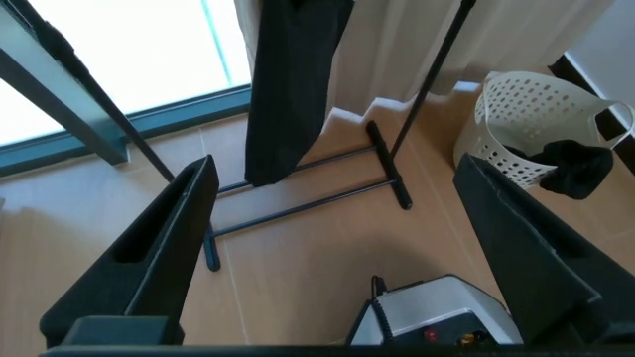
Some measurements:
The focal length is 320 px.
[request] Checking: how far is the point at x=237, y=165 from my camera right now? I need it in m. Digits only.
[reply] 1.35
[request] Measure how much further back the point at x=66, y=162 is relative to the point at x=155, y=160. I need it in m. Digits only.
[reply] 0.54
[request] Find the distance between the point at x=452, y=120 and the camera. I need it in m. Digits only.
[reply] 1.47
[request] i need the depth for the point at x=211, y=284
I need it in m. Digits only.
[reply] 1.15
